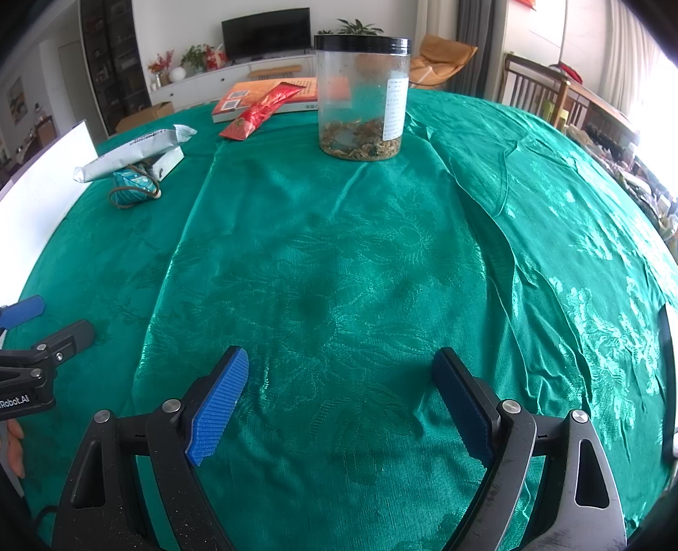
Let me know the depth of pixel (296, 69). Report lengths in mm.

About 1880 millimeters

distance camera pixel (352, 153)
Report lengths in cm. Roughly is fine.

About 22 centimeters

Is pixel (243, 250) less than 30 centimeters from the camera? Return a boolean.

True

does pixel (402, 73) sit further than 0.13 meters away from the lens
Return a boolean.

True

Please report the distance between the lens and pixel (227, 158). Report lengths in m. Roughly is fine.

About 0.24 meters

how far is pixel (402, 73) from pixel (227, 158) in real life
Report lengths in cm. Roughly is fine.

About 19 centimeters

